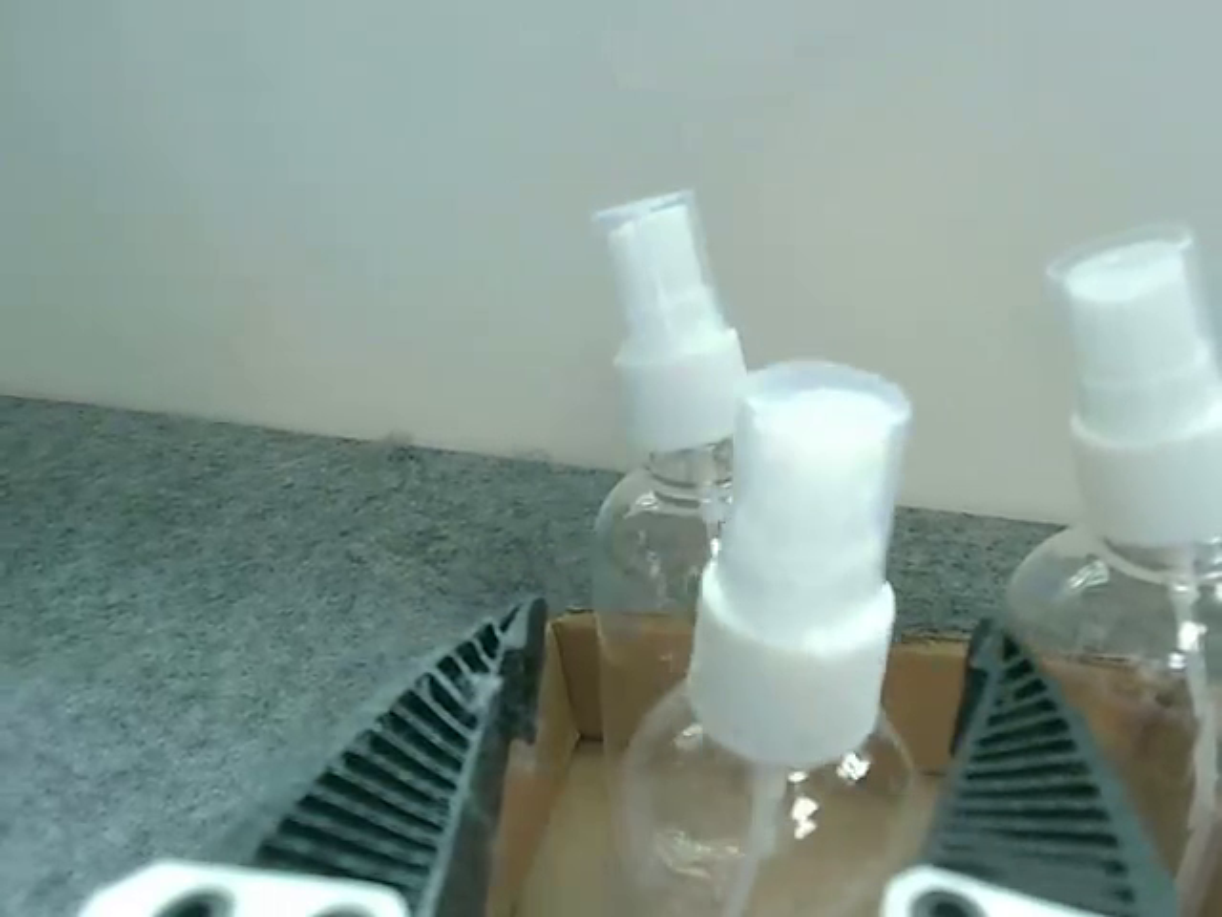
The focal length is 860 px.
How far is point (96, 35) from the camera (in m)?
0.330
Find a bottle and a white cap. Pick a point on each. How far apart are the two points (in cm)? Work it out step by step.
Bottle: at (770, 803), depth ≈ 10.5 cm
White cap: at (795, 619), depth ≈ 9.1 cm
Gap in the image plane ≈ 2.5 cm
Depth gap = 10.5 − 9.1 = 1.4 cm
Distance = √(gap in the image plane² + depth gap²) = √(2.5² + 1.4²) = 2.9 cm
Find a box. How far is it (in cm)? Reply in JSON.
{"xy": [554, 841], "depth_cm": 20.5}
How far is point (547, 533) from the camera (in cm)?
31.4
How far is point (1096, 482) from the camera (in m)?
0.125
